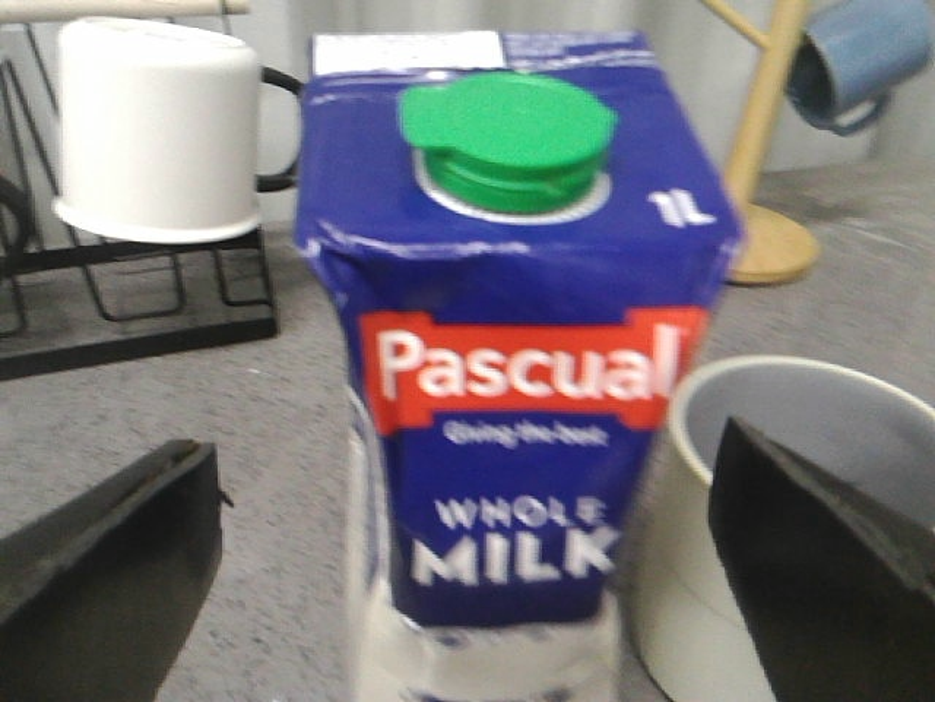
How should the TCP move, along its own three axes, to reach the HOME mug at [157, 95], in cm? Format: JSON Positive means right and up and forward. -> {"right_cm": -13.0, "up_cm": 5.3, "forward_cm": 23.0}
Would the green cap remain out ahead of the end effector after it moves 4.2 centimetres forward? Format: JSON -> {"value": false}
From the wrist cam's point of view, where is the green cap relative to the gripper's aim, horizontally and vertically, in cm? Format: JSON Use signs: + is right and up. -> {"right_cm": 0.8, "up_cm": 5.8}
